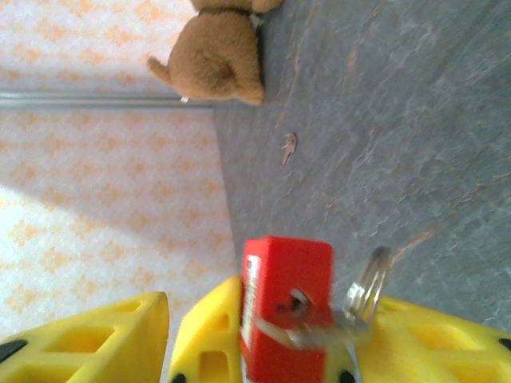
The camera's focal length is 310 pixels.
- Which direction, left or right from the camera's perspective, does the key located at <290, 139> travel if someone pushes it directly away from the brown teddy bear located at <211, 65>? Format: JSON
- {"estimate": "right"}
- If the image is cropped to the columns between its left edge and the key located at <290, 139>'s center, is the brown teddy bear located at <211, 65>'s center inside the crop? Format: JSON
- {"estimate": "yes"}
